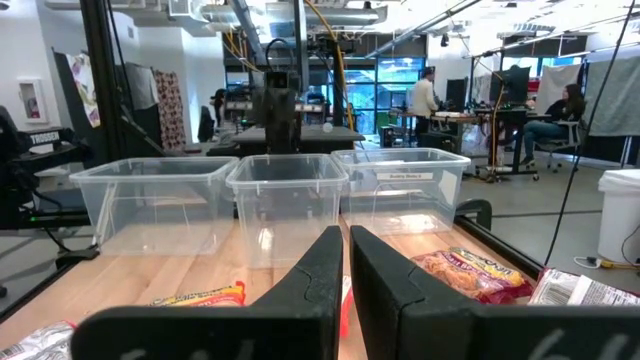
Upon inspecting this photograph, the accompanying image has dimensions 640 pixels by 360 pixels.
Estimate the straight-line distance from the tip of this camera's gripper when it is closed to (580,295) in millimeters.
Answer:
381

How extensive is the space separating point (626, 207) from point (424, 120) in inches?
134.17

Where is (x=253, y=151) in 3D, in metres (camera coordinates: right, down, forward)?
(-0.217, -0.104, 1.105)

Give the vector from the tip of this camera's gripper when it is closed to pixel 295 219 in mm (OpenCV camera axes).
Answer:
(-42, 35, 354)

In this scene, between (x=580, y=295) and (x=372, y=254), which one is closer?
(x=372, y=254)

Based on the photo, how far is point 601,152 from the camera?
525.5cm

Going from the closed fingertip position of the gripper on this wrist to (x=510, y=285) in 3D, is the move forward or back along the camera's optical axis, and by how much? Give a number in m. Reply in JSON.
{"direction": "forward", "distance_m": 0.306}

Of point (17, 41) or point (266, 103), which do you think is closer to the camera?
point (266, 103)

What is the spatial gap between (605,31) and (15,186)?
757.0 cm

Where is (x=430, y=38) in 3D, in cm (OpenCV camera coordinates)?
(198.8, -251.8, 565.8)

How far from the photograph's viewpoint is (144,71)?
504.6cm

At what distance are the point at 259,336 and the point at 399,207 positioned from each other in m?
0.62

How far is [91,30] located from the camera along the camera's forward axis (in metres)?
0.63

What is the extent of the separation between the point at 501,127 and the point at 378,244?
5093 mm

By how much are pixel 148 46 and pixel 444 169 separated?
5.97 m

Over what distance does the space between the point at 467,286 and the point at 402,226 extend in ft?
0.79

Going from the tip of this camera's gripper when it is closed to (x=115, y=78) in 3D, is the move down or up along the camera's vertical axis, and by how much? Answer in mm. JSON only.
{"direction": "up", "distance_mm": 229}

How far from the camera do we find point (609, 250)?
7.279 feet

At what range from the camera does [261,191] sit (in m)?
0.45

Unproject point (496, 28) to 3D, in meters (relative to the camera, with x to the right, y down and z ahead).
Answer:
(3.117, -2.669, 5.585)

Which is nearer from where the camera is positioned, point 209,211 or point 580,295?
point 580,295

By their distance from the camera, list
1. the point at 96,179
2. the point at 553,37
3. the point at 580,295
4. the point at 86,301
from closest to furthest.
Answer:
the point at 580,295 < the point at 86,301 < the point at 96,179 < the point at 553,37

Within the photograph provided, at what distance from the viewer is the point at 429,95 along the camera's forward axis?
16.755 feet

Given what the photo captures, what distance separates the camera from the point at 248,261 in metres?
0.48

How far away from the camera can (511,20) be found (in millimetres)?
5544

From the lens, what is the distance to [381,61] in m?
5.69

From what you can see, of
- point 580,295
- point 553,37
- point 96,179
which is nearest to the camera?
point 580,295
